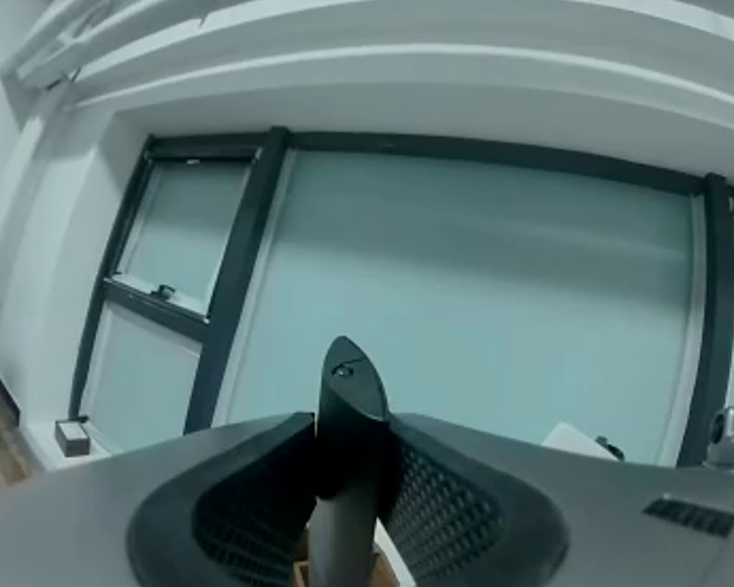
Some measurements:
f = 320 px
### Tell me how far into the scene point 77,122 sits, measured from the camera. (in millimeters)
1354 millimeters.

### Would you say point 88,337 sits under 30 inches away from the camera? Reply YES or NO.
NO.

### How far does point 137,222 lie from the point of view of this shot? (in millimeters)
1470 millimeters.

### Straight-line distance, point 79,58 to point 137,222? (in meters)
0.935 meters.

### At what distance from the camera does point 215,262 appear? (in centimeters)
130.7 centimeters.

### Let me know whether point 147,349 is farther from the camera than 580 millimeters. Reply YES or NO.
YES.

